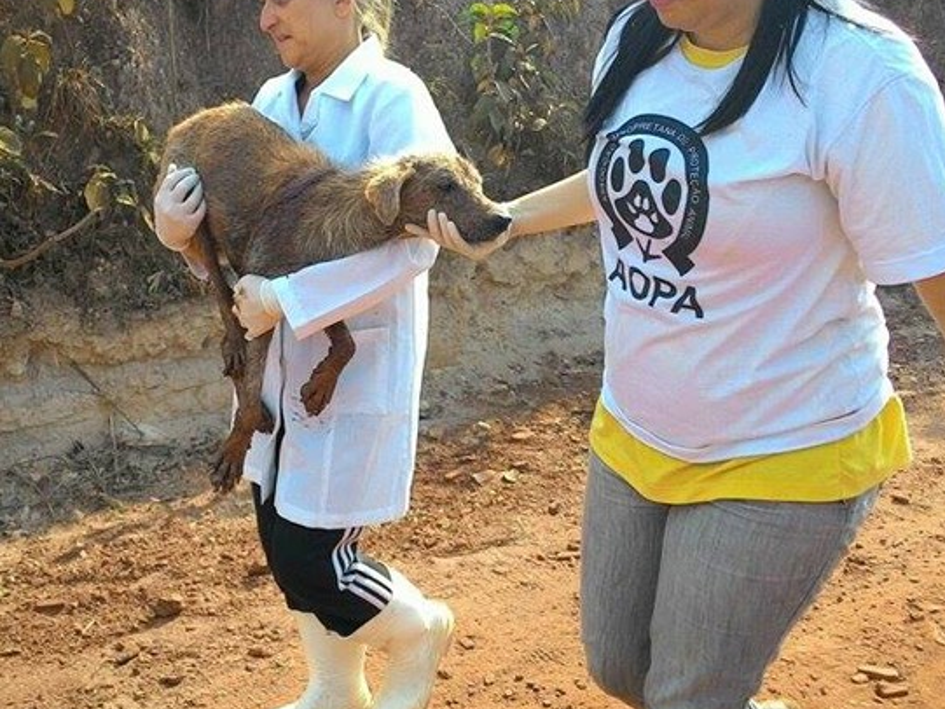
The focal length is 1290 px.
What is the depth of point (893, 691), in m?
3.939
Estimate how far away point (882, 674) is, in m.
4.027
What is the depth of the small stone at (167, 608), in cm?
441.8
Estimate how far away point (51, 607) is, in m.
4.484
